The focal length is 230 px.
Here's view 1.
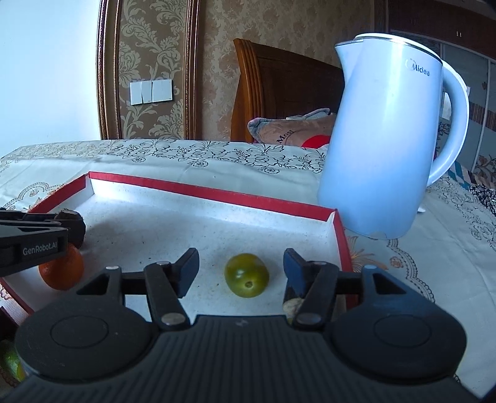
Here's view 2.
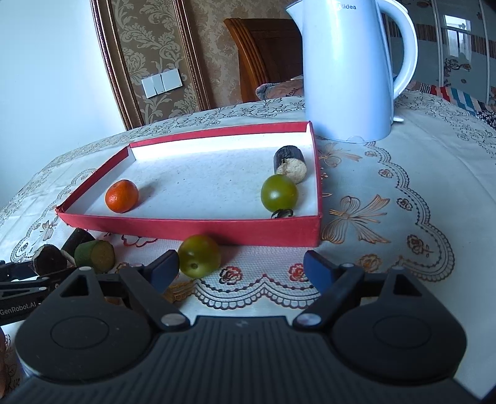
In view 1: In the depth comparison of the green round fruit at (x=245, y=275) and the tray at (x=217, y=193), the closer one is the green round fruit.
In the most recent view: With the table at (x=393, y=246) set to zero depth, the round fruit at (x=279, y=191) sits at 1.7 inches.
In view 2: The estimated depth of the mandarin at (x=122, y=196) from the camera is 9.7 inches.
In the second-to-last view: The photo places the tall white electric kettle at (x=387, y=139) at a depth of 8.0 inches.
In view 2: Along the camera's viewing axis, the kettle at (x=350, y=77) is 10.3 inches out.
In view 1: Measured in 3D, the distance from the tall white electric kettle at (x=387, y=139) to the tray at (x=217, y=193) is 7.6 inches.
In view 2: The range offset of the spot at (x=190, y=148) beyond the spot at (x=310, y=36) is 3.6 inches.
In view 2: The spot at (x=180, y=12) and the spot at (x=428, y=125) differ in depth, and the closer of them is the spot at (x=428, y=125).
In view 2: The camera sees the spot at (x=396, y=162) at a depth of 9.4 inches.
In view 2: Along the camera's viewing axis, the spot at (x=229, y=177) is 10.8 inches out.
